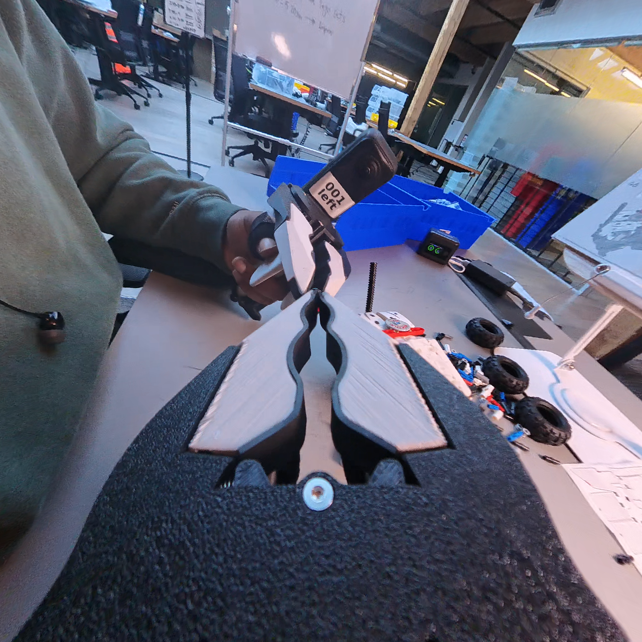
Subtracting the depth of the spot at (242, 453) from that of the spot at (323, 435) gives 17.4 centimetres.
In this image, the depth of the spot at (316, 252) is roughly 22.5 centimetres.
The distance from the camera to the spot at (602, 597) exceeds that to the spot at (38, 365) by 4.2 centimetres.
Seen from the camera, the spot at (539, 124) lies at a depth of 406.3 centimetres.
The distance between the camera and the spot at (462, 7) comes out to 371.8 centimetres.
